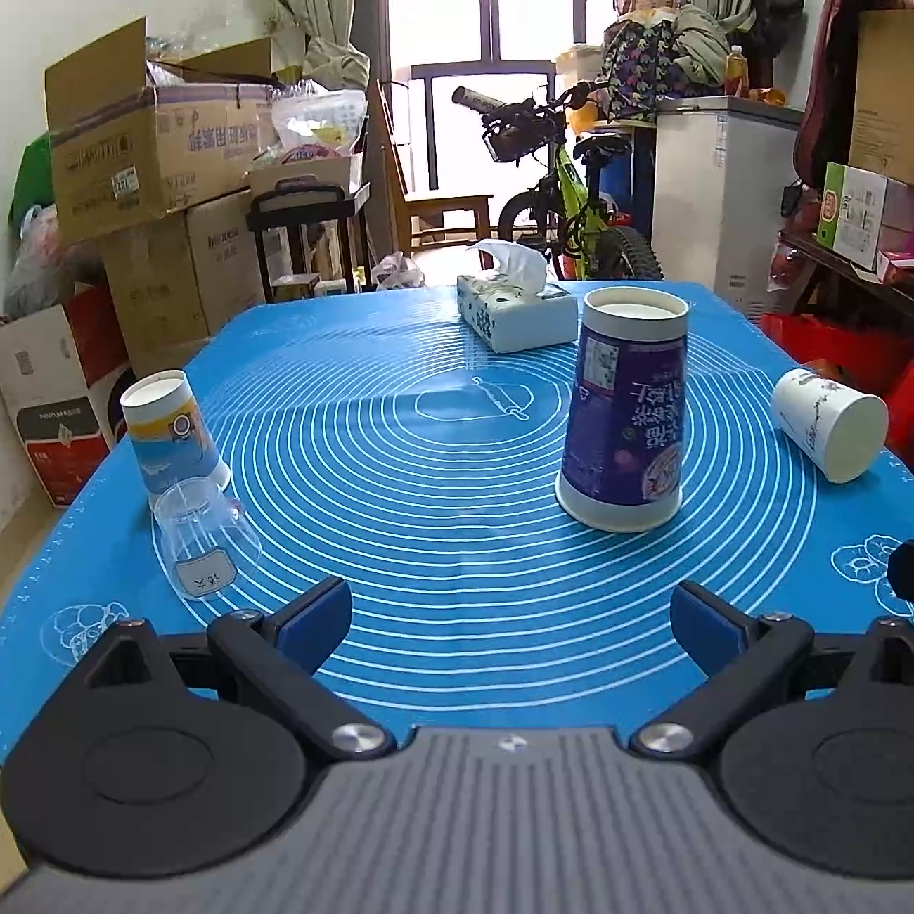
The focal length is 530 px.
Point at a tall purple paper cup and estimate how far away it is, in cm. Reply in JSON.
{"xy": [624, 408], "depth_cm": 25.9}
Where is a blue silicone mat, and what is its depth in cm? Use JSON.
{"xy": [443, 493], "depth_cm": 32.6}
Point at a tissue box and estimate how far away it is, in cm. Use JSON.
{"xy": [515, 310], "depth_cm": 47.6}
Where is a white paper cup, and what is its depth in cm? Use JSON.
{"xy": [830, 424], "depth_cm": 29.9}
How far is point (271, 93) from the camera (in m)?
0.853
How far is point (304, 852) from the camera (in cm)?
3.8
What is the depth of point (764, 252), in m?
1.328
